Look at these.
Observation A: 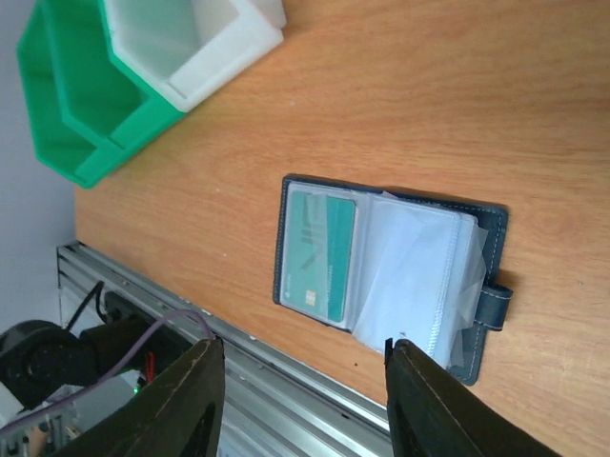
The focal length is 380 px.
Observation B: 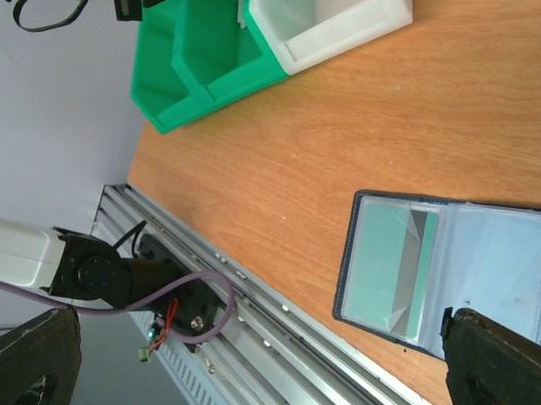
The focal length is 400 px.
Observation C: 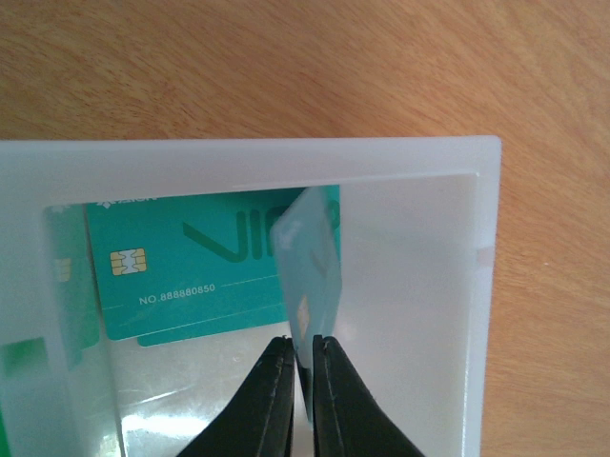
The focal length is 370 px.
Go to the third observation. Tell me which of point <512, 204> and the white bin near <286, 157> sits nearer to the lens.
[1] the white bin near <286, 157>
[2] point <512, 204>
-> [1] the white bin near <286, 157>
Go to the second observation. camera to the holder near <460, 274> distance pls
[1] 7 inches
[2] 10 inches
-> [2] 10 inches
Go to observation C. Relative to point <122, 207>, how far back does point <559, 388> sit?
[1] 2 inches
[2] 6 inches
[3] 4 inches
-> [2] 6 inches
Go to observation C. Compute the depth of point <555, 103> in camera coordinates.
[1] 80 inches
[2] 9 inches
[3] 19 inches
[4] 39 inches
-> [2] 9 inches
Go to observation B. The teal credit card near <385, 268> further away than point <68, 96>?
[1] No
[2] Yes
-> [1] No
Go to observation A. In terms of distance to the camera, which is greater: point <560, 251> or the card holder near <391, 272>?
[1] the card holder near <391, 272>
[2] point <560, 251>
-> [1] the card holder near <391, 272>
